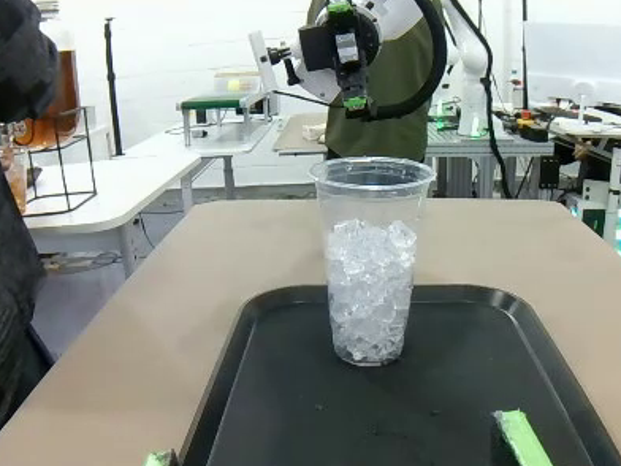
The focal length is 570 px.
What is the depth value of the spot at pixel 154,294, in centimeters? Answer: About 58.9 cm.
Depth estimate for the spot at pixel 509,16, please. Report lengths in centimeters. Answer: About 316.8 cm.
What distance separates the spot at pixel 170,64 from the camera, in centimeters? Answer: About 362.6 cm.
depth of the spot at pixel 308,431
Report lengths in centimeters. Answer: About 36.4 cm.
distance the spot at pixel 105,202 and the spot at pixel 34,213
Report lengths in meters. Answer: About 0.134 m.
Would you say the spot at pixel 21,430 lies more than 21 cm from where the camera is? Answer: Yes.
